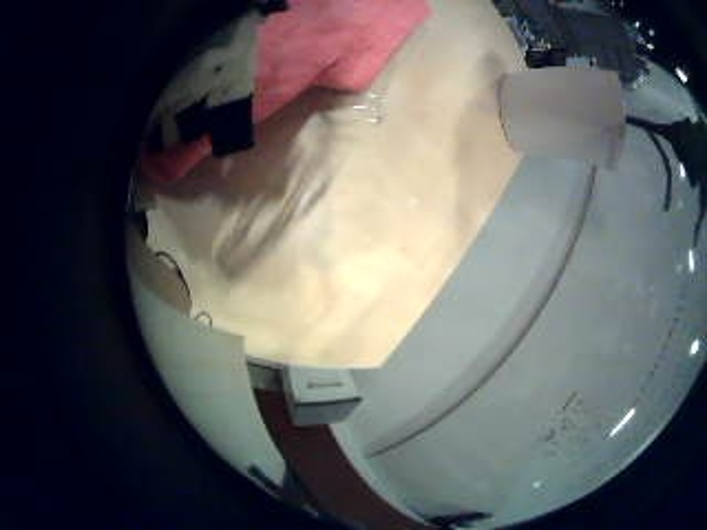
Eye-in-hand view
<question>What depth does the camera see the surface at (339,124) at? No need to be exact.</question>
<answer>5 in</answer>
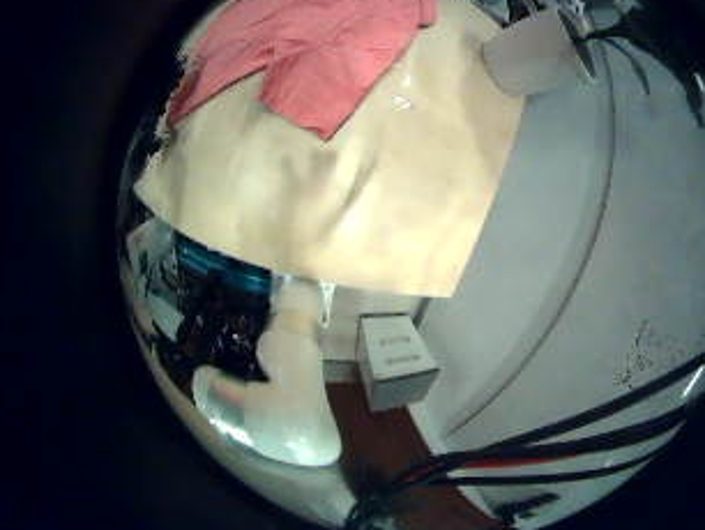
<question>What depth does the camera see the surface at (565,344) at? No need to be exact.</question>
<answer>11 in</answer>
